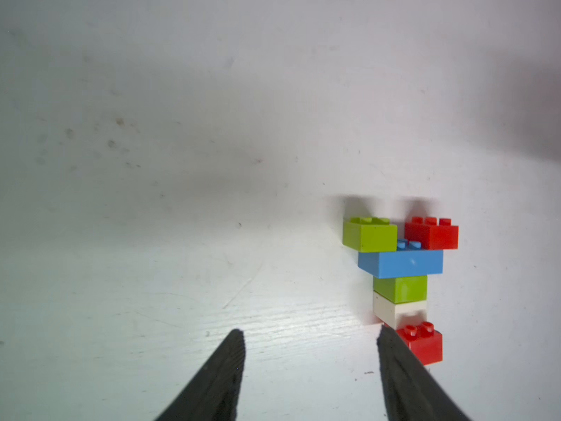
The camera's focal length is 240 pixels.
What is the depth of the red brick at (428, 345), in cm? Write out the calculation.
True size: about 3.7 cm
Edges: (411, 325), (441, 360)
Size in the image = sqrt((441 - 411)^2 + (360 - 325)^2) = 46 px
Depth = focal length * true size / size in the image = 240 * 3.7 / 46 = 19.3 cm
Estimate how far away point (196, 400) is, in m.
0.061
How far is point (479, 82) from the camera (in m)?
0.243
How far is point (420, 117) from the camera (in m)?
0.222
